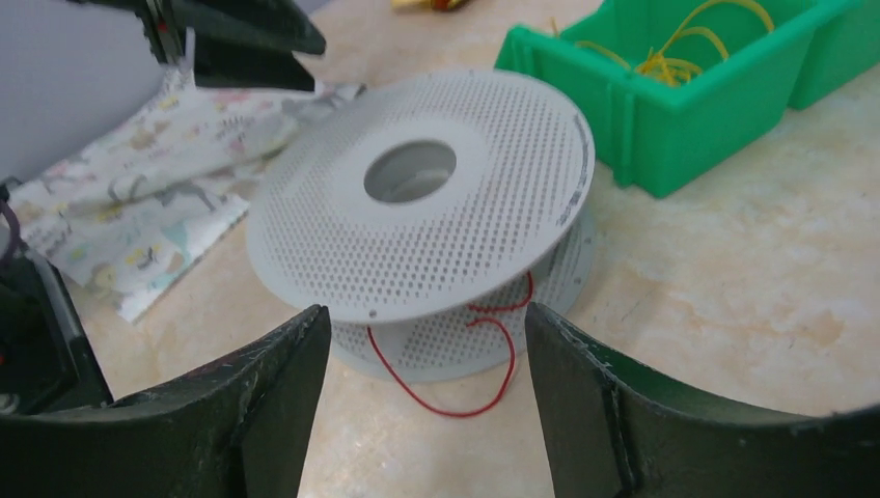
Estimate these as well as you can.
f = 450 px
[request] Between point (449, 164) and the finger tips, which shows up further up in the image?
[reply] point (449, 164)
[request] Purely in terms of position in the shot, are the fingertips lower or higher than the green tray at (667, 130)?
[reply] lower
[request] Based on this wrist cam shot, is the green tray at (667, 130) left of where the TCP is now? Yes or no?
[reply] no
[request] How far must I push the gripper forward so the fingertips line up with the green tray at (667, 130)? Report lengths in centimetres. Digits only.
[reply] 12
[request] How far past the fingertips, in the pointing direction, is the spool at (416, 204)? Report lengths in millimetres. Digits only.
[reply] 88
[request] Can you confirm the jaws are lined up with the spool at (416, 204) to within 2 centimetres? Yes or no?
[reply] no
